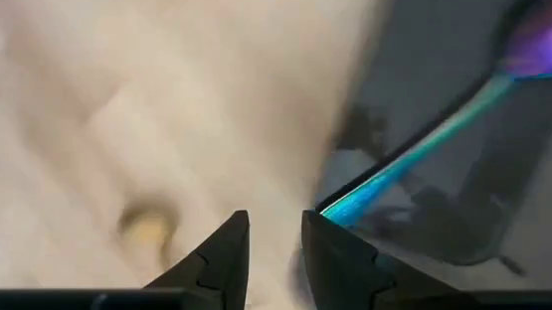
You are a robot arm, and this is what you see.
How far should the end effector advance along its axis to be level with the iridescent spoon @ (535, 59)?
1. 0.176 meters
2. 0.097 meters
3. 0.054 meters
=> 2
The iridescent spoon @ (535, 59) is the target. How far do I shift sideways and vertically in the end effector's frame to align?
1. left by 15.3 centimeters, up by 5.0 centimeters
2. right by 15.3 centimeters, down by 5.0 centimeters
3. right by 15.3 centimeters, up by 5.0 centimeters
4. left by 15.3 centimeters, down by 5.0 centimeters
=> 3
